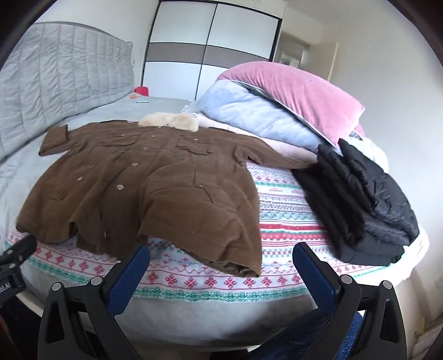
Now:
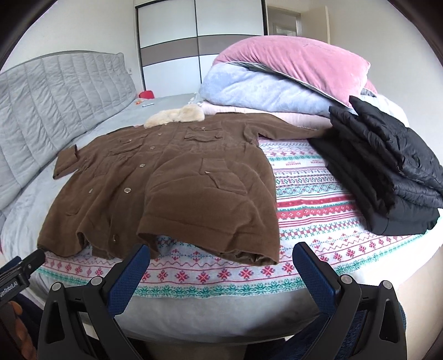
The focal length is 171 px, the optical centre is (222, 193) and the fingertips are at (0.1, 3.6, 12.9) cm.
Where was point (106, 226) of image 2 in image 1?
[98, 219]
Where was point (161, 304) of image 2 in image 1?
[150, 304]
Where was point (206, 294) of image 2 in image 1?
[194, 298]
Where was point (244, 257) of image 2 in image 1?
[231, 268]
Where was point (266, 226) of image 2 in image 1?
[251, 244]
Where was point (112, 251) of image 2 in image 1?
[103, 246]
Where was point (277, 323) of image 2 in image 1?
[255, 330]
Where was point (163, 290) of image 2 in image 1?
[154, 291]
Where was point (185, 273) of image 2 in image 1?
[174, 277]
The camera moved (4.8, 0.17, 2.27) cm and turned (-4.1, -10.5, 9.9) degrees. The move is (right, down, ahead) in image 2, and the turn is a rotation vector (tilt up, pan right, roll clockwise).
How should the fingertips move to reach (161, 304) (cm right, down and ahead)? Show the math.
Match in image 1: (150, 304)
Lens distortion: noticeable, but triangulation still works here
Without the rotation = (150, 304) rotated by (4.1, 10.5, -9.9) degrees = (204, 290)
Disparity in x = 204 − 161 = 43 px
Pixels from centre = 204 − 222 = -18 px
Depth = (focal length × move right − pixels from centre × move ahead) / disparity = (171 × 4.8 − (-18) × 2.27) / 43 = (820.8 − (-40.86)) / 43 = 861.66 / 43 = 20.0 cm
Right of the camera ≈ -8.9 cm
Down from the camera ≈ 16.2 cm
Offset = (right, down, depth) − fingertips = (-8.9, 16.2, 20.0) − (0.1, 3.6, 12.9) = (-9.0, 12.6, 7.1) cm
If I closed now, would that point be between the fingertips? no
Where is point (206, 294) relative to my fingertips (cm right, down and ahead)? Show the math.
Match in image 1: (194, 298)
Lens distortion: noticeable, but triangulation still works here
Without the rotation = (194, 298) rotated by (4.1, 10.5, -9.9) degrees = (243, 282)
Disparity in x = 243 − 206 = 37 px
Pixels from centre = 243 − 222 = 21 px
Depth = (focal length × move right − pixels from centre × move ahead) / disparity = (171 × 4.8 − 21 × 2.27) / 37 = (820.8 − 47.67) / 37 = 773.13 / 37 = 20.9 cm
Right of the camera ≈ -2.1 cm
Down from the camera ≈ 14.2 cm
Offset = (right, down, depth) − fingertips = (-2.1, 14.2, 20.9) − (0.1, 3.6, 12.9) = (-2.2, 10.6, 8.0) cm
If I closed now, would that point be between the fingertips? no
